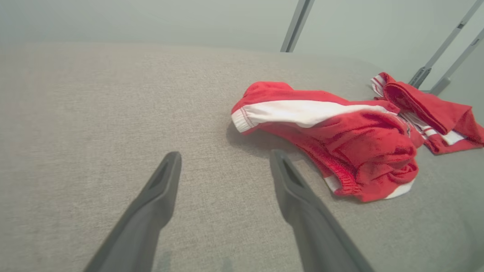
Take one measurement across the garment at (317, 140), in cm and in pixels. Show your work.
True span ~ 17.3 cm
Edges: (236, 126), (414, 158)
Span in the image = sqrt((414 - 236)**2 + (158 - 126)**2) = 181 px
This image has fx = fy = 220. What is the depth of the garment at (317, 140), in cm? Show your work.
Depth = focal length * true span / span in the image = 220 * 17.3 / 181 = 21.0 cm
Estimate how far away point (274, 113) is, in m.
0.214
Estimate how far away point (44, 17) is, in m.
0.560
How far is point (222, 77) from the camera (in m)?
0.351
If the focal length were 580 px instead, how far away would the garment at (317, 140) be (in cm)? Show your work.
Depth = focal length * true span / span in the image = 580 * 17.3 / 181 = 55.4 cm
